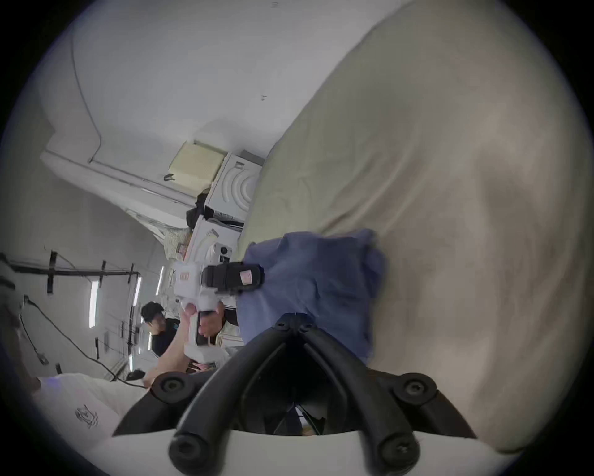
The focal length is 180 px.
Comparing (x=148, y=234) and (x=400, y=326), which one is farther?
(x=148, y=234)

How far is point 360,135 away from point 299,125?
60.7 centimetres

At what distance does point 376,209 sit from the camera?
0.591 feet

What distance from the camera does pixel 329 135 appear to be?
1.128 ft

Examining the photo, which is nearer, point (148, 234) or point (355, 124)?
point (355, 124)

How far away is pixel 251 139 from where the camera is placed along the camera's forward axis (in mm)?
1341

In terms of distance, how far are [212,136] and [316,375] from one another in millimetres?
1819

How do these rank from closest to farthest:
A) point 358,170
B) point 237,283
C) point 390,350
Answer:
1. point 390,350
2. point 358,170
3. point 237,283

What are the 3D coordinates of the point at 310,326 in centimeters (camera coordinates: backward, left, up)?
(-8.6, -0.7, -4.7)

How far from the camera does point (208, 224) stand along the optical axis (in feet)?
3.948

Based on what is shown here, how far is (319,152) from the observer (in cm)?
36.4

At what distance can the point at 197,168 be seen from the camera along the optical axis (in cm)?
136.0

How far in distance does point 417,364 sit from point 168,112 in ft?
6.531

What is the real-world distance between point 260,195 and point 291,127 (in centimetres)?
49.2

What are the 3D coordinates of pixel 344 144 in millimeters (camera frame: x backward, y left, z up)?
(-276, -84, 165)

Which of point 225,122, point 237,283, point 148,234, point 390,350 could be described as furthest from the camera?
point 148,234

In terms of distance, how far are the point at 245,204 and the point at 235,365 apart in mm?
1403

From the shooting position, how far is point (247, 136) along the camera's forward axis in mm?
1319

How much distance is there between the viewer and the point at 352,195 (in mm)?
224

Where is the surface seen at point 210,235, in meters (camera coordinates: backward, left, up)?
(-1.196, 0.637, 0.022)

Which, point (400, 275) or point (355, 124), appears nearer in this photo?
point (400, 275)

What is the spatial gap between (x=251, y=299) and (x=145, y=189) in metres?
2.437

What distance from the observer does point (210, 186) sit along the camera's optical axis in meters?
1.446
